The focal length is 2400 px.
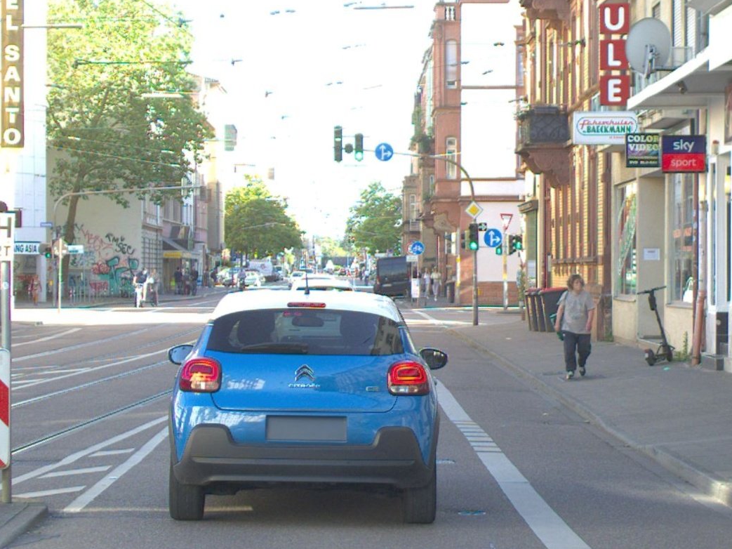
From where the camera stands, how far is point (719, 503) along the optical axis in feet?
57.7

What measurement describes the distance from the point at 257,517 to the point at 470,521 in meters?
1.38

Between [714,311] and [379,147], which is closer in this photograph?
[714,311]

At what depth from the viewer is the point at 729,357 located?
112ft

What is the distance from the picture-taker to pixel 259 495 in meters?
15.0

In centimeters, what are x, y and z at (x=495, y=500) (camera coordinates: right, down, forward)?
(92, 161, 1715)

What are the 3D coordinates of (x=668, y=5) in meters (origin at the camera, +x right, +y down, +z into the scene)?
(5.54, -4.88, 44.06)

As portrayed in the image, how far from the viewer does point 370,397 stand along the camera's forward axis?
14.4 m

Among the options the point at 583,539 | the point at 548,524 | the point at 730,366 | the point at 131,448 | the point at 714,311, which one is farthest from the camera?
the point at 714,311

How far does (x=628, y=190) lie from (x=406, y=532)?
36.1 m

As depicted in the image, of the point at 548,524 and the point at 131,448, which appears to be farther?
the point at 131,448

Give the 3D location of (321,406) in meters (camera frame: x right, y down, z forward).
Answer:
(-0.26, 0.78, 14.34)

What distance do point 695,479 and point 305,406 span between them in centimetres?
623

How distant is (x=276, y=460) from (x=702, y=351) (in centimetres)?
2492

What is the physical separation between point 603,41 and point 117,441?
33363 mm

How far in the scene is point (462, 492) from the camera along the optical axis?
702 inches

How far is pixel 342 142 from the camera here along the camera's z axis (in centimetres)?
7411

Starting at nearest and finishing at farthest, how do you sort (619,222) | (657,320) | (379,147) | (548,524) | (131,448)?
(548,524) → (131,448) → (657,320) → (619,222) → (379,147)

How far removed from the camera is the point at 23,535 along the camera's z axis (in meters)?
13.8

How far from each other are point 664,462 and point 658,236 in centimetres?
2403

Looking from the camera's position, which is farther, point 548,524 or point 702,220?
point 702,220

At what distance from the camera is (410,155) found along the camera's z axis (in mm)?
73897

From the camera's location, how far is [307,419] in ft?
47.0
